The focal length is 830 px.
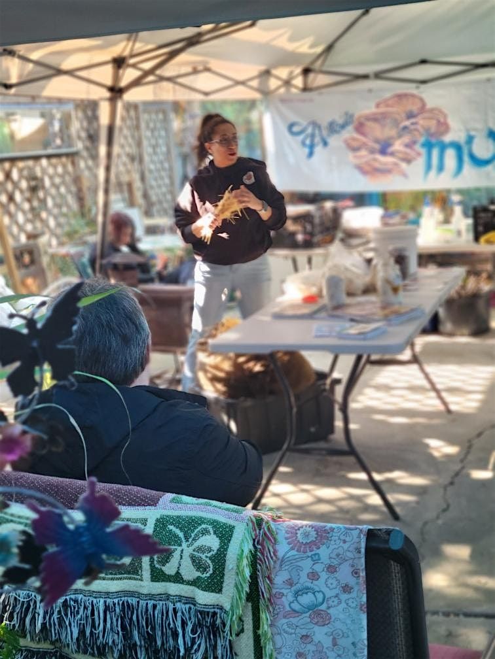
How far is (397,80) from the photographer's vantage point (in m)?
5.54

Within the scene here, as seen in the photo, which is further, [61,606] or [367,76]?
[367,76]

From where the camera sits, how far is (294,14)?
142cm

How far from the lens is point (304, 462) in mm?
4234

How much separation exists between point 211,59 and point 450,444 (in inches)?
94.6

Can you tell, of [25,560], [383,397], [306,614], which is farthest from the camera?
[383,397]

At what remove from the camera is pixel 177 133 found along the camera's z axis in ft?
37.8

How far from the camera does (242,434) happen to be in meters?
4.13

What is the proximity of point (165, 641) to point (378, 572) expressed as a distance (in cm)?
36

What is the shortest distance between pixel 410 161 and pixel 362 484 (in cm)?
266

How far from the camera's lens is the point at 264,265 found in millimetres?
2426

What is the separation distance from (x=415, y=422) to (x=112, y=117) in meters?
2.38

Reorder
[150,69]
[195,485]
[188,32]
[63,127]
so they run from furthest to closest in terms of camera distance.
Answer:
[63,127] → [150,69] → [188,32] → [195,485]

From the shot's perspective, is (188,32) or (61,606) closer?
(61,606)

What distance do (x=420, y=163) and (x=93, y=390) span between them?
4559 mm

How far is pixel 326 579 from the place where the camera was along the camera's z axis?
1.30 meters

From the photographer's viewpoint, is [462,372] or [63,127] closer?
[462,372]

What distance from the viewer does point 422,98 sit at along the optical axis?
18.3ft

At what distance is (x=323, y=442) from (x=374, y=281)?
90cm

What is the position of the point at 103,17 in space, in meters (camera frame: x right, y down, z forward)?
(-0.25, -0.55, 1.45)

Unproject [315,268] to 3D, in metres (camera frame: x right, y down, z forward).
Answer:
(0.58, -0.52, 7.12)

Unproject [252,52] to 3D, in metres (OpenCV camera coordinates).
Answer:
(0.03, -1.46, 4.38)

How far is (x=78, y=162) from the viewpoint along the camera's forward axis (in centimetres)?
945
